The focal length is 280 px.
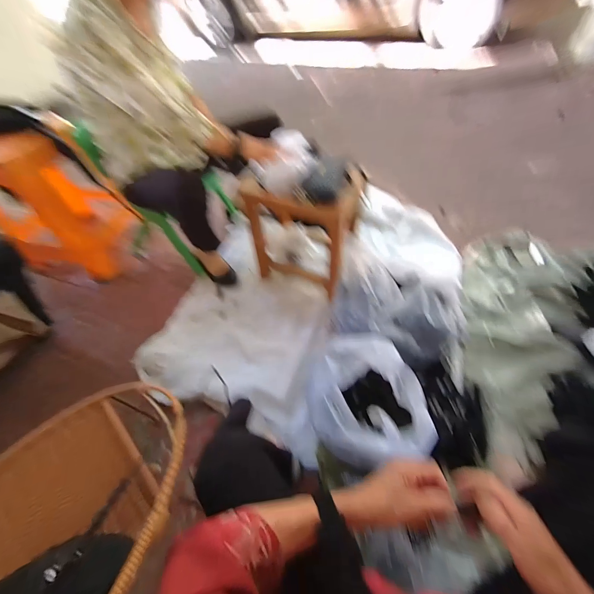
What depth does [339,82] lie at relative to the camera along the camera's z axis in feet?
7.258

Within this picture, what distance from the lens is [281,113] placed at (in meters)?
1.986

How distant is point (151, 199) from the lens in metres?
0.890

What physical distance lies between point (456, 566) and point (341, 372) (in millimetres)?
383

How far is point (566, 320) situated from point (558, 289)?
4.93 inches

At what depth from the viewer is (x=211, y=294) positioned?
3.354 ft

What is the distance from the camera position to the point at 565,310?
88.7 cm

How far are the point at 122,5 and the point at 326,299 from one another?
90.6 cm

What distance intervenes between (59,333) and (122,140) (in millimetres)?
659

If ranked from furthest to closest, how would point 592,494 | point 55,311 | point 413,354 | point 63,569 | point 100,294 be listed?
point 100,294 > point 55,311 > point 413,354 > point 592,494 > point 63,569

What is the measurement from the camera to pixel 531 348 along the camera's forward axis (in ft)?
2.651

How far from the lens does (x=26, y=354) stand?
0.871m

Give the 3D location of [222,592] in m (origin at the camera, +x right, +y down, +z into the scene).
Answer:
(-0.070, 0.277, 0.262)

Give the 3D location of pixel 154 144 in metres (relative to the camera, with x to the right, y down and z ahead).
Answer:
(-0.414, -0.443, 0.808)

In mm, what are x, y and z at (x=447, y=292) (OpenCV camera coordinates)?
(464, -13, 858)

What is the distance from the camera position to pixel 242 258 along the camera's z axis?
1.255 metres

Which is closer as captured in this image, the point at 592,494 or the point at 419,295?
the point at 592,494

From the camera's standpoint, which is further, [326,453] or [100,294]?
[100,294]

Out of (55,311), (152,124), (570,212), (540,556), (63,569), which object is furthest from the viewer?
(570,212)

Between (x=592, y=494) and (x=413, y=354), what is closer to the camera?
(x=592, y=494)

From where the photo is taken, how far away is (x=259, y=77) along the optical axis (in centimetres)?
225.9

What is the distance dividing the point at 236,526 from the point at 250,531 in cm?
1.6

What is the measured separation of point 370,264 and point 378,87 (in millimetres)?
2084
